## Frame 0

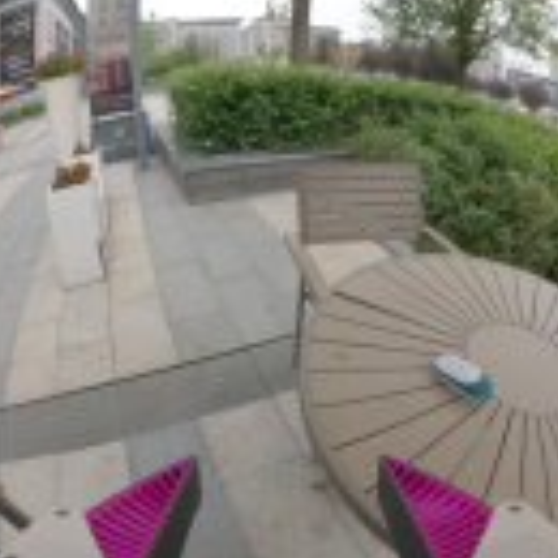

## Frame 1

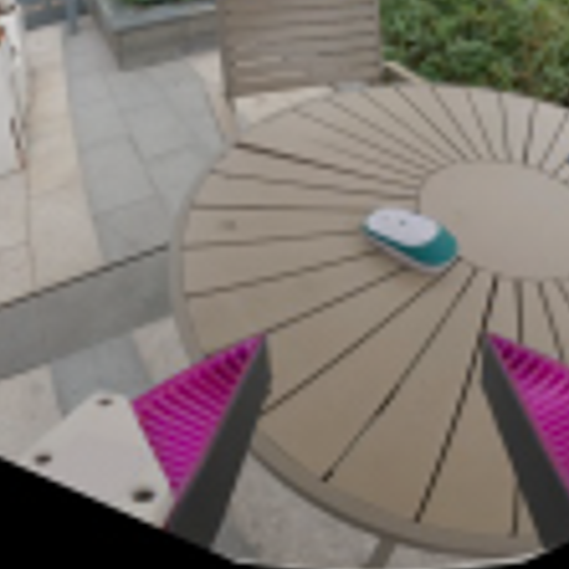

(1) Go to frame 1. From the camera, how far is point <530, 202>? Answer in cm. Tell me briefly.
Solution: 50 centimeters from the camera.
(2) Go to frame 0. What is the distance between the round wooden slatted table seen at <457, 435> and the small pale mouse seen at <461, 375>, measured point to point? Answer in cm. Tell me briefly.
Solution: Approximately 10 centimeters.
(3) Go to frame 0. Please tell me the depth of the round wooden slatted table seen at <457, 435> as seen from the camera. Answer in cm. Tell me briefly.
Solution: Maybe 44 centimeters.
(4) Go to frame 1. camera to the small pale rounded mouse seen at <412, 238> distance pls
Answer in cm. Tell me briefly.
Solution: 44 centimeters, roughly.
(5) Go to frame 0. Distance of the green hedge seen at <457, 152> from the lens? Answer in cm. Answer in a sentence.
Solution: It's 252 centimeters away.
